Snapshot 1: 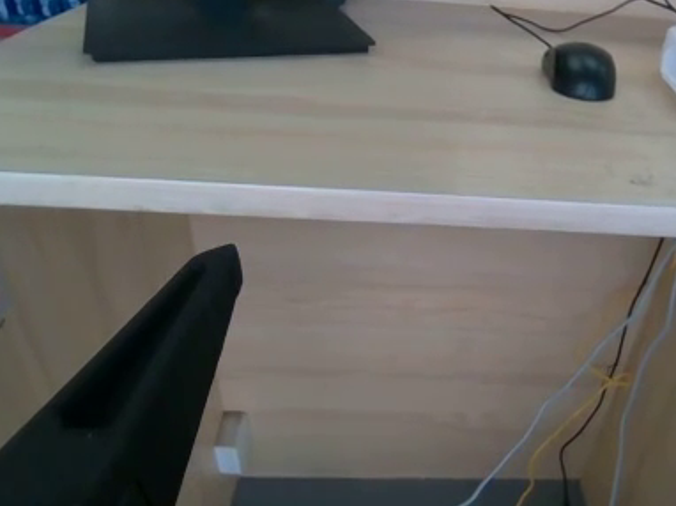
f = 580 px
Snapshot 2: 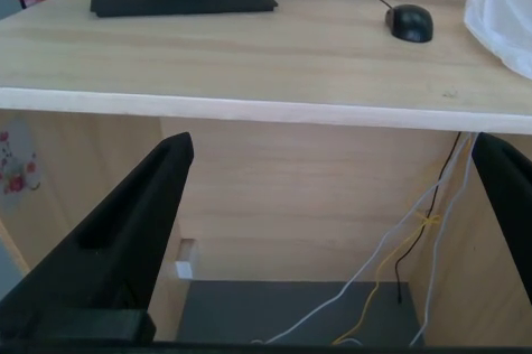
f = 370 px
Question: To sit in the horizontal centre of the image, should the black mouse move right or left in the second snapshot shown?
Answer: left

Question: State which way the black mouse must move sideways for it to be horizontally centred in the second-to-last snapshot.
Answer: left

